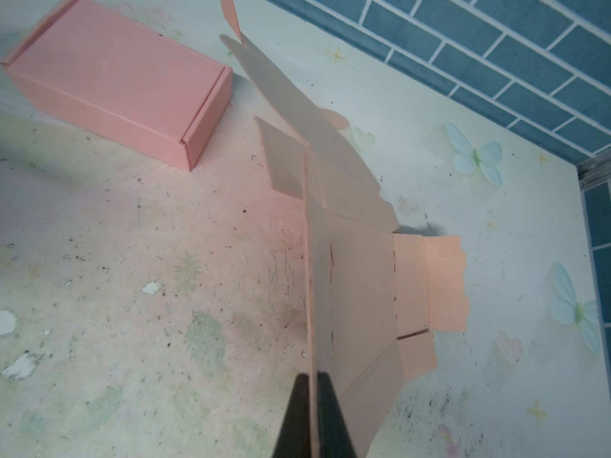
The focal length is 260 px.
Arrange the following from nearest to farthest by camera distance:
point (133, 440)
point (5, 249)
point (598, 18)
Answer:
point (133, 440), point (5, 249), point (598, 18)

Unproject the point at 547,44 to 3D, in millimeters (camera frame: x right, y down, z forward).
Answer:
(333, -239, 360)

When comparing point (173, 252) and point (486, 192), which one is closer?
point (173, 252)

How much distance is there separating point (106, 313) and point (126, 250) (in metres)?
0.05

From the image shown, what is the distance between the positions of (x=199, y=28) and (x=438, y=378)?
48.0 cm

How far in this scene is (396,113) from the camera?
38.3 centimetres

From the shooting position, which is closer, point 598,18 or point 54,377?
point 54,377

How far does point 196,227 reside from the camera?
0.835 ft

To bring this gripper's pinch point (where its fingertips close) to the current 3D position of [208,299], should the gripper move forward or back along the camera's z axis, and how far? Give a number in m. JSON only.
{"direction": "forward", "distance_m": 0.143}

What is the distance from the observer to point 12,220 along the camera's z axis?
220 mm

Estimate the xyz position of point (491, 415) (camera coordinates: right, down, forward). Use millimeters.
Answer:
(198, 185, 263)

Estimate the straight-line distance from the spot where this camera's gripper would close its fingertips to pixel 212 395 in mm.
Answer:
160

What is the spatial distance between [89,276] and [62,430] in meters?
0.10

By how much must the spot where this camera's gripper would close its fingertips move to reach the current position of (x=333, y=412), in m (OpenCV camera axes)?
(0.007, -0.005, -0.020)

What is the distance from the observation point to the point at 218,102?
0.914ft

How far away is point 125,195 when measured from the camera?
0.25 m

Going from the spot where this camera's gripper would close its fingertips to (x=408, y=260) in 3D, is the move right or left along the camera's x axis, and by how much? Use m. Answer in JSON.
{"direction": "right", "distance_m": 0.110}

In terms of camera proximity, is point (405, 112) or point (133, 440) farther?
point (405, 112)

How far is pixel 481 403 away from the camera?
26.4 centimetres

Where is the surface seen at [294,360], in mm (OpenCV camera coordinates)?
(-9, 114, 235)

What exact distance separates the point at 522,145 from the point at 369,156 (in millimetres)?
300

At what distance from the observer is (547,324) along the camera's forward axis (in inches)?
12.61

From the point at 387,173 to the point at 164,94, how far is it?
260 millimetres

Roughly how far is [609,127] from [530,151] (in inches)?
4.84

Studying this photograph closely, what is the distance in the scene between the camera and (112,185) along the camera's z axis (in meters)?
0.25

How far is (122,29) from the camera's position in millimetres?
260

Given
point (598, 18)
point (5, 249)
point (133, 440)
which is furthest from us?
point (598, 18)
